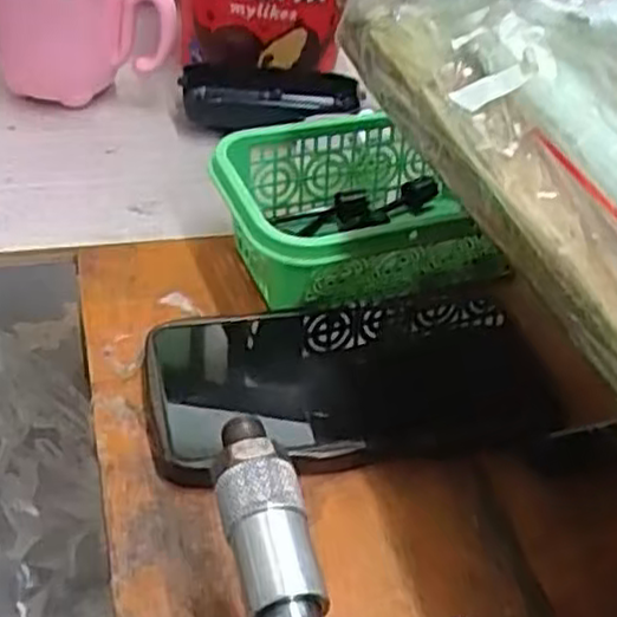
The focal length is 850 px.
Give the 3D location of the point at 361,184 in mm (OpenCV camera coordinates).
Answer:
(27, -65, 443)

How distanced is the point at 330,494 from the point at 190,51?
31.9 centimetres

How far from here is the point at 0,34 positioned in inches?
20.68

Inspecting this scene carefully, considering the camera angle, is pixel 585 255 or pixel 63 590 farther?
pixel 63 590

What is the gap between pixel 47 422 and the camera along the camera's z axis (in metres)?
0.732

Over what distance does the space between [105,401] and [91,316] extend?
2.06 inches

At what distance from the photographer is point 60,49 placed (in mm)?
507

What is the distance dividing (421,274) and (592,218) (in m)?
0.169

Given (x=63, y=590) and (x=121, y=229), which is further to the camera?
(x=63, y=590)

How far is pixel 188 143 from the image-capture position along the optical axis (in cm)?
49.6

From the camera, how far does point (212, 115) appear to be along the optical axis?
1.700 ft

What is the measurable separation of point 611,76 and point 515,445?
0.472 feet

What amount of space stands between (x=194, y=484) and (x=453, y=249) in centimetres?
16.0

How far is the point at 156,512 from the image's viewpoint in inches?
12.25

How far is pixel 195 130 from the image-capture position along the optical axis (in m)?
0.509

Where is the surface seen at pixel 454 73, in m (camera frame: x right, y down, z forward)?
(0.050, -0.081, 0.292)

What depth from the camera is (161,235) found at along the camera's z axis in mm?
434

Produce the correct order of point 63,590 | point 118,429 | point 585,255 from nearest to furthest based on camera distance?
point 585,255
point 118,429
point 63,590

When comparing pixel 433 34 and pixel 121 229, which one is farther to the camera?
pixel 121 229

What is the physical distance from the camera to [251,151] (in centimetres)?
40.7

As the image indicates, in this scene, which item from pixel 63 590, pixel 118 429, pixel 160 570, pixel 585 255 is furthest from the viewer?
pixel 63 590

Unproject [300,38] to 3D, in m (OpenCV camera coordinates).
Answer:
(-0.005, -0.169, 0.521)

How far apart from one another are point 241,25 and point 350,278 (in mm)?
205
